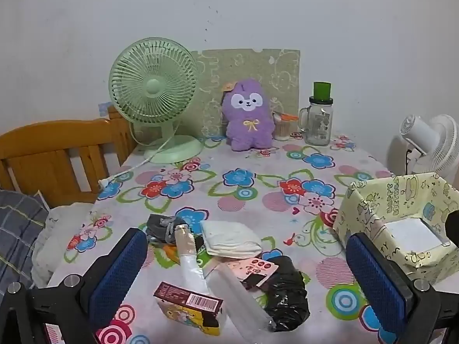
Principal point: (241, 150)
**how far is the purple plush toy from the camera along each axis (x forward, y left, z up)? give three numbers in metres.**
(0.662, -0.002, 0.150)

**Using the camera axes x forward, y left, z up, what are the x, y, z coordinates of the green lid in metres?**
(0.636, -0.216, 0.212)

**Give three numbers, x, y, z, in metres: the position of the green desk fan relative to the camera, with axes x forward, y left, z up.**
(0.477, 0.203, 0.187)

